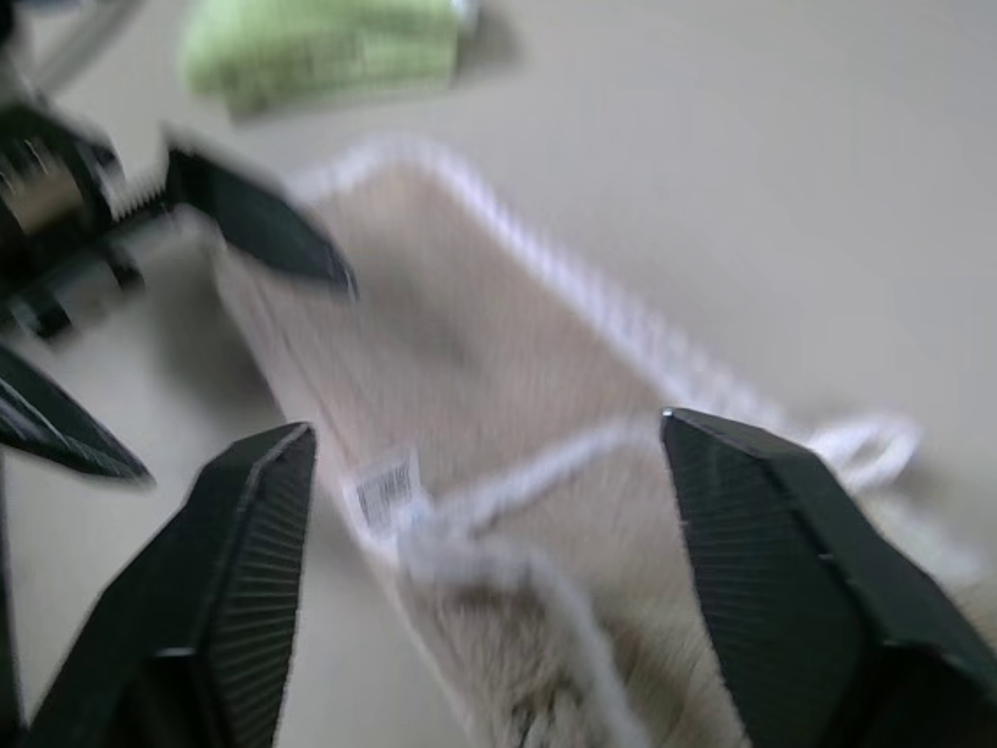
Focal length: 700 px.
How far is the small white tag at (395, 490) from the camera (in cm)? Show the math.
True span ≈ 2.0 cm
Endpoints: (355, 511), (420, 479)
Apparent span = √((420 - 355)² + (511 - 479)²) = 72 px
Depth = focal length × true span / apparent span = 700 × 2.0 / 72 = 19.4 cm
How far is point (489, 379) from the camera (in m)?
0.214
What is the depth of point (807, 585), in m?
0.066
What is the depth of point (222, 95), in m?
0.363
